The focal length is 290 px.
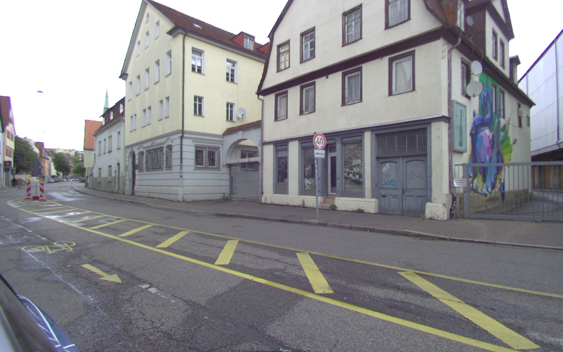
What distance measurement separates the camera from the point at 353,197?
13.1 meters

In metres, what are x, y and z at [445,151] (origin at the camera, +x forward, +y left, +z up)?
(10.53, -6.08, 0.84)

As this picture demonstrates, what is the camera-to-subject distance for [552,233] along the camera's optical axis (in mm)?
7887

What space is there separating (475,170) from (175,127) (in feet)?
54.0

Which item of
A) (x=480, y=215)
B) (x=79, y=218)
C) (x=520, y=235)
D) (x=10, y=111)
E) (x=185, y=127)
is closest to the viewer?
(x=520, y=235)

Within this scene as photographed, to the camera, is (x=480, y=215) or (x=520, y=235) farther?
(x=480, y=215)

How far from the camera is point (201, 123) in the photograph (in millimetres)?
19856

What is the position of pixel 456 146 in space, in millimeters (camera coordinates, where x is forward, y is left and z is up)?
(10892, -6688, 1021)

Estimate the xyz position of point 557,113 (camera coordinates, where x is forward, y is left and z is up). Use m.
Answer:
(31.57, -30.24, 6.46)

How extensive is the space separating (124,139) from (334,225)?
24.3 m

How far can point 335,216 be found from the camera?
37.7ft

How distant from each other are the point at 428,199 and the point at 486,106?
657 cm

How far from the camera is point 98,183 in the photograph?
36.5m

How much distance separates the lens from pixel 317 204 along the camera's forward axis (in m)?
14.4

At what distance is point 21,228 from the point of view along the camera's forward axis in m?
9.20

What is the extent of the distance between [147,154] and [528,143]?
27.8 m

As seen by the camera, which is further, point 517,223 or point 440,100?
point 440,100

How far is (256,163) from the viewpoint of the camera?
1895 centimetres

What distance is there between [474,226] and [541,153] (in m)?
39.0

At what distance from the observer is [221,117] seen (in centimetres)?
2093

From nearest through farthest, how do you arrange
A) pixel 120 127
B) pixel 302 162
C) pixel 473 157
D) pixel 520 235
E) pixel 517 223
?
1. pixel 520 235
2. pixel 517 223
3. pixel 473 157
4. pixel 302 162
5. pixel 120 127

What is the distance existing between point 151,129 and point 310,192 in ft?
46.6

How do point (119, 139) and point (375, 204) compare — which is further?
point (119, 139)
